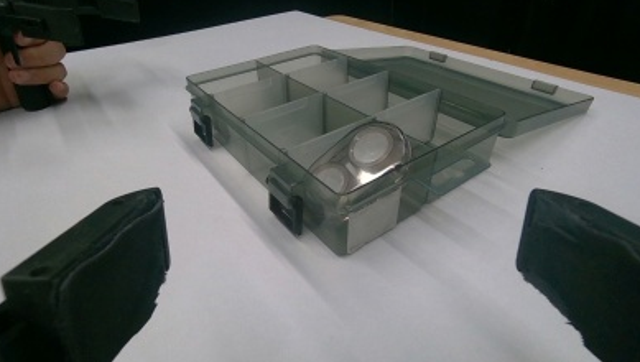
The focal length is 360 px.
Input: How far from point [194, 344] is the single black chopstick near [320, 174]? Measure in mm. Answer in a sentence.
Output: I can't see the single black chopstick here.
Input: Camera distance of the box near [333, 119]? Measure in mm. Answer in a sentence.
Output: The distance between the camera and the box near [333, 119] comes out to 247 millimetres.
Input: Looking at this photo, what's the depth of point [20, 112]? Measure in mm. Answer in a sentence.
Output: From the viewpoint of this photo, point [20, 112] is 330 millimetres away.
